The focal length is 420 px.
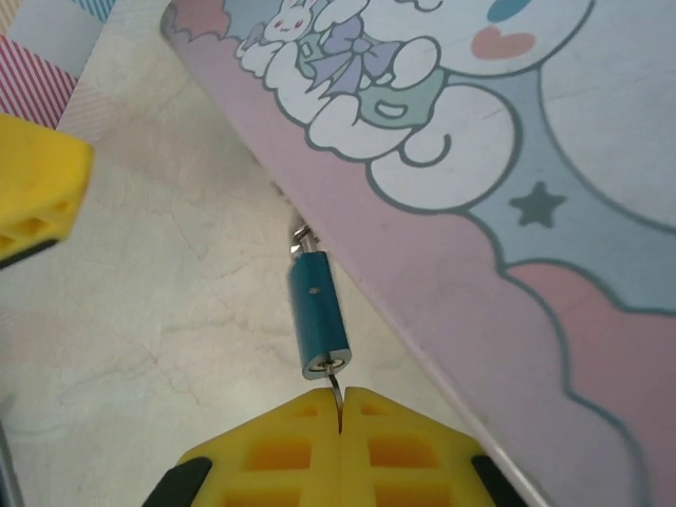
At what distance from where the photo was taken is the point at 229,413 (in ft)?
0.658

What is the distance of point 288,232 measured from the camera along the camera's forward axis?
211 millimetres

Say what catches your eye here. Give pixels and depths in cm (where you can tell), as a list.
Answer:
- slim metal key [335, 392]: 8.7 cm
- small teal metal padlock [320, 327]: 9.1 cm
- tin [507, 158]

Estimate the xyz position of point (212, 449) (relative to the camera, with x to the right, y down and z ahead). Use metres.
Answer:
(-0.019, 0.031, 0.067)

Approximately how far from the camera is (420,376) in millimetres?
149

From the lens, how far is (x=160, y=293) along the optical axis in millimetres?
269

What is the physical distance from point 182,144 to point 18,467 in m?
0.281

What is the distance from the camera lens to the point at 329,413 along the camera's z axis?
0.255ft

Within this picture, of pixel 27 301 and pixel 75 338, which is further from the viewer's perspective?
pixel 27 301

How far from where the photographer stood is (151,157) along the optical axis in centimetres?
33.5

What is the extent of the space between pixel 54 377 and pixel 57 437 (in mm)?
51

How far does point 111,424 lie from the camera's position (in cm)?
26.1

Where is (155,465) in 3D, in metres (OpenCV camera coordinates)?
(-0.096, 0.114, 0.223)

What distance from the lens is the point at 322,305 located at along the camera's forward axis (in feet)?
0.305

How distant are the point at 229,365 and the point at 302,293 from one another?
132 millimetres

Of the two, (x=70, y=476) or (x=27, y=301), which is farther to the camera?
(x=27, y=301)

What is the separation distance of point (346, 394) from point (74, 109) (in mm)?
573

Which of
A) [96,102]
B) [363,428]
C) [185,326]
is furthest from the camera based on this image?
[96,102]
